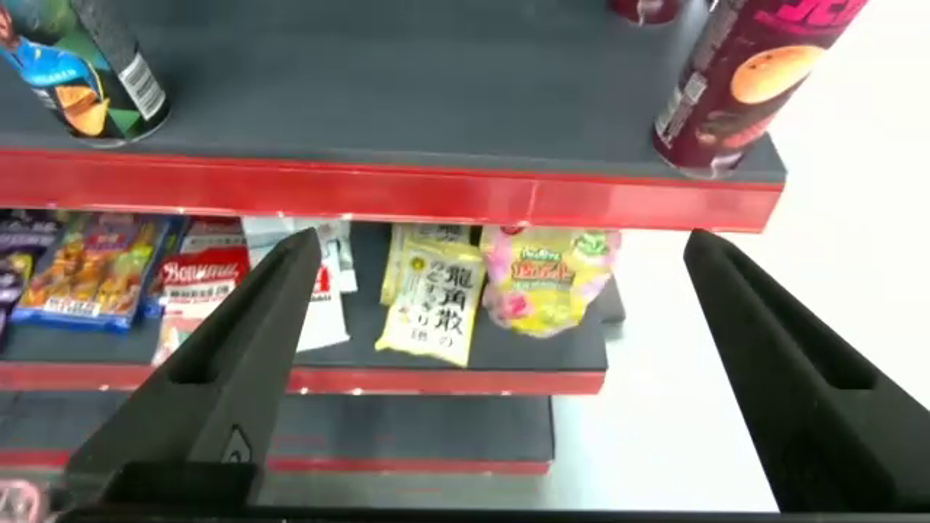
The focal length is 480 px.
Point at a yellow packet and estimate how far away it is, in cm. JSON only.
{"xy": [433, 307], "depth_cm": 69.6}
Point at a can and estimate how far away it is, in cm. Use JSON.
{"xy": [766, 38], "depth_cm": 24.4}
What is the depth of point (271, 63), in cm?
37.1
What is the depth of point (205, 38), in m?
0.386
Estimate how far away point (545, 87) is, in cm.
36.8
